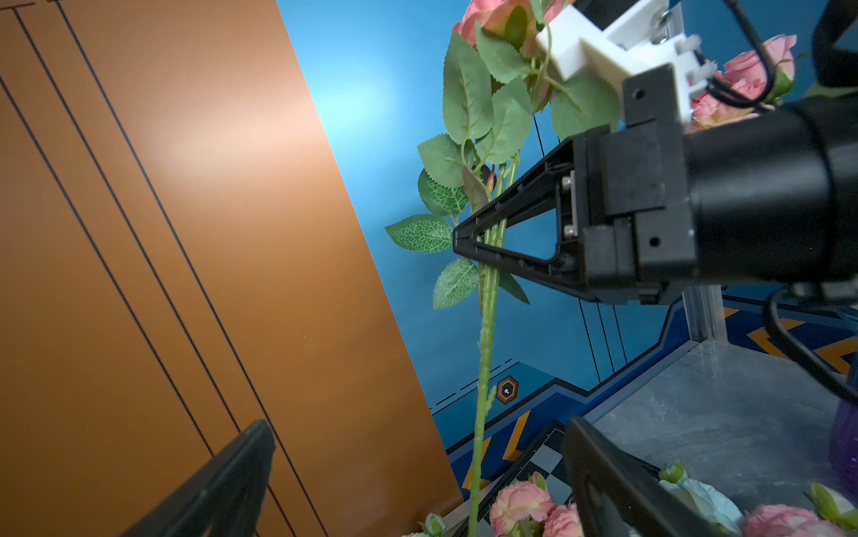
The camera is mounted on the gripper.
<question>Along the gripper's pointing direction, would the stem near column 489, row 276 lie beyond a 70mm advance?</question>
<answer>yes</answer>
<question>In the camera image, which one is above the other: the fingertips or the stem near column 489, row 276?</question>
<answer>the stem near column 489, row 276</answer>
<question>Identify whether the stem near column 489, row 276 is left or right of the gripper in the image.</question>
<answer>right</answer>
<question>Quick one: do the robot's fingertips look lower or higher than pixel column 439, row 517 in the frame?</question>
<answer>higher</answer>
